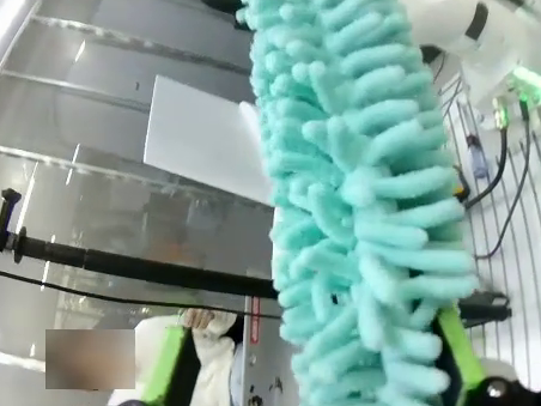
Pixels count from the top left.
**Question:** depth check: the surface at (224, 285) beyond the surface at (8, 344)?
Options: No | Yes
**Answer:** No

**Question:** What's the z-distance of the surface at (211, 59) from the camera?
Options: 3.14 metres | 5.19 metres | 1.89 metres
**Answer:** 3.14 metres

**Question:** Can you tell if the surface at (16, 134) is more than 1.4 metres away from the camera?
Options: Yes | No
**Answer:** Yes

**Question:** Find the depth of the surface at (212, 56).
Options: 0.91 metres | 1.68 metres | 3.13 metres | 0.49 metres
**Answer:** 3.13 metres

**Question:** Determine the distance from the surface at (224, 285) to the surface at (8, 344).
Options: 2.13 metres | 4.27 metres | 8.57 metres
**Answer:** 2.13 metres

